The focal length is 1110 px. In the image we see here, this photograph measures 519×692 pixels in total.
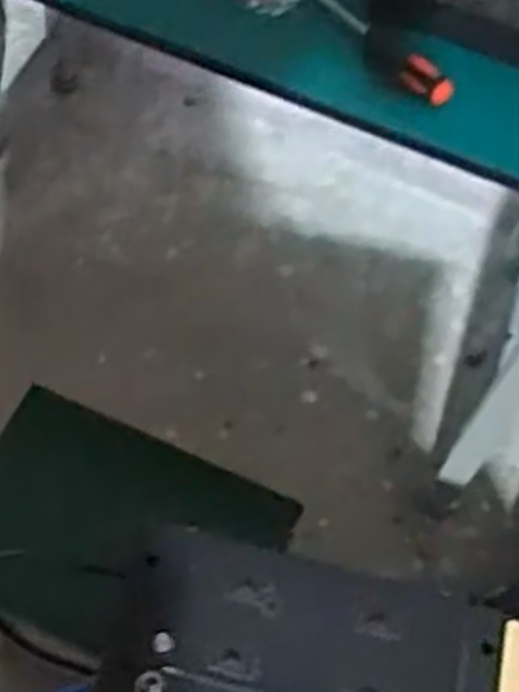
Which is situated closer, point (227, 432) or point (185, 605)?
point (185, 605)

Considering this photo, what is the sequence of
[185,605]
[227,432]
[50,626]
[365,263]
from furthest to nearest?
[365,263]
[227,432]
[50,626]
[185,605]

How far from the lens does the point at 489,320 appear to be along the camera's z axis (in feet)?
5.792

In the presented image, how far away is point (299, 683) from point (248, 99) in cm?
149.5

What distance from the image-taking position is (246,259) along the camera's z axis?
1.812 metres

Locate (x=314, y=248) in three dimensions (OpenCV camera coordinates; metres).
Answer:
(0.088, -0.160, 1.828)

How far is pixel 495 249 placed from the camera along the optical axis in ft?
5.966

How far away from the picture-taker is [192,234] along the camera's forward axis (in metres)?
1.845

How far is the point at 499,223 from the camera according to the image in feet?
6.017

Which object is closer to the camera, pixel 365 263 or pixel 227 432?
pixel 227 432

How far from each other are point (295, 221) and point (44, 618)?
1305 mm

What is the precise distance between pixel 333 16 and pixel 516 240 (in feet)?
2.892

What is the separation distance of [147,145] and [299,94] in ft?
3.325

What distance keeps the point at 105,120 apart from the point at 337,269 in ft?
1.668

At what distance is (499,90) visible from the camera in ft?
3.209

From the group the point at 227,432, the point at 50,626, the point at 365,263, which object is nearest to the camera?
the point at 50,626

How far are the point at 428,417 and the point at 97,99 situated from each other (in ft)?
2.669

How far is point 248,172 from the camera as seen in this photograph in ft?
6.152

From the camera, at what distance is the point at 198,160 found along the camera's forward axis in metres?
1.939

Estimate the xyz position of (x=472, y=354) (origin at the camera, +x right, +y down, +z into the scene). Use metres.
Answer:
(0.322, 0.012, 1.734)

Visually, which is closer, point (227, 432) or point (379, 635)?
point (379, 635)

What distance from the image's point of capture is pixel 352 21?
0.993m

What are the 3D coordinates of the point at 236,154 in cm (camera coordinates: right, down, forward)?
(-4.1, -32.6, 189.4)
